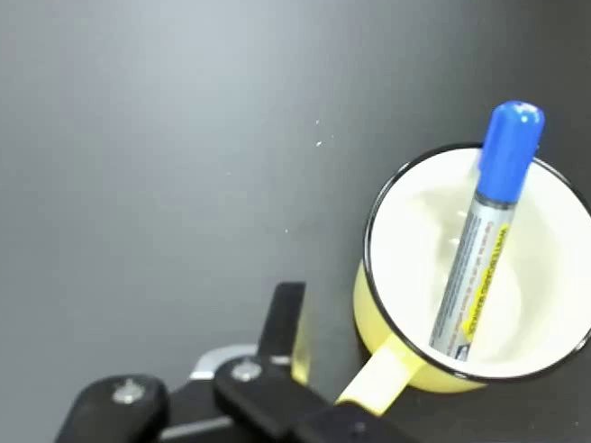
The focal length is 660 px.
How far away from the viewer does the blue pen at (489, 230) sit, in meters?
It's about 0.212 m away.
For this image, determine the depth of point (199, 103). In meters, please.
It's 0.356 m away.
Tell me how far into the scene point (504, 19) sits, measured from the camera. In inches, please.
Point (504, 19) sits about 15.1 in away.
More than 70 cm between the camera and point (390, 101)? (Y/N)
N
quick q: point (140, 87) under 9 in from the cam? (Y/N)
N
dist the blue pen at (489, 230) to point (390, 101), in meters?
Just about 0.165 m.
